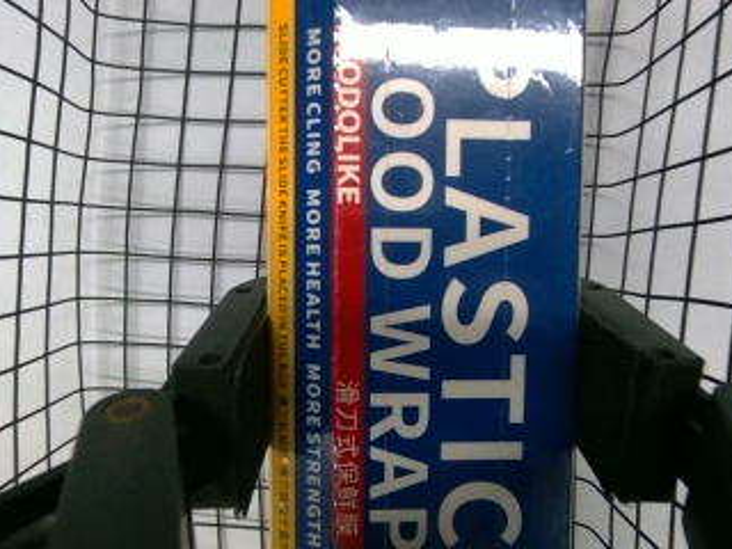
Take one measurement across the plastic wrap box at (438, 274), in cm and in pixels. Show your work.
True size ≈ 4.3 cm
Opposite edges: (271, 274), (577, 274)
Size in pixels = 577 − 271 = 306 px
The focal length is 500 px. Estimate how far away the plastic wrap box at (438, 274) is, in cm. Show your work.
Depth = focal length × true size ÷ size in pixels = 500 × 4.3 ÷ 306 = 7.0 cm
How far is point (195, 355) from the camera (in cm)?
6.5
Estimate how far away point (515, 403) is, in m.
0.071
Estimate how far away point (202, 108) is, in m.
0.140
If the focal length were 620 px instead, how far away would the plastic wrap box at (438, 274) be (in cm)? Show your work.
Depth = focal length × true size ÷ size in pixels = 620 × 4.3 ÷ 306 = 8.7 cm
